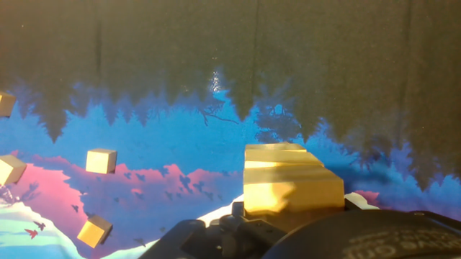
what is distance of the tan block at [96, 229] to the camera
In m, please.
~0.470 m

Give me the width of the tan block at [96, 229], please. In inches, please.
~1.4 in

